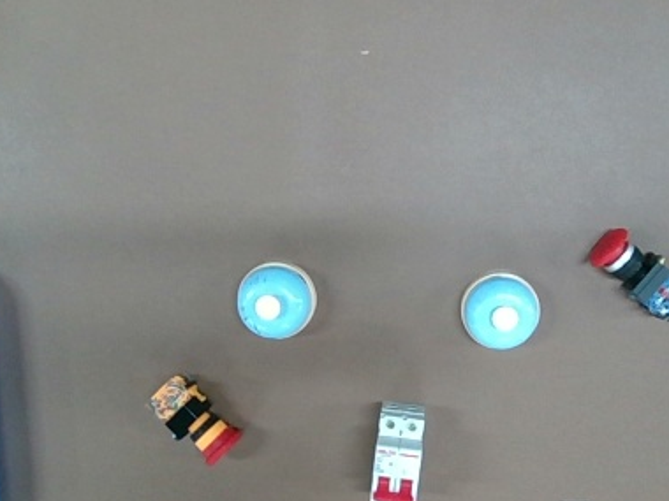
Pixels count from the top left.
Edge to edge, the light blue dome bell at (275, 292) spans 6.1 cm.
